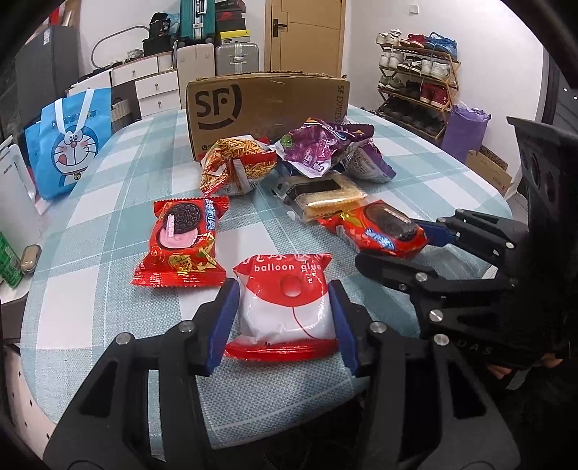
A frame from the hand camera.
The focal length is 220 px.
Give a pixel on a white-and-red packet, and its distance along the optical axis in centimeters. [287, 310], 10.3 centimetres
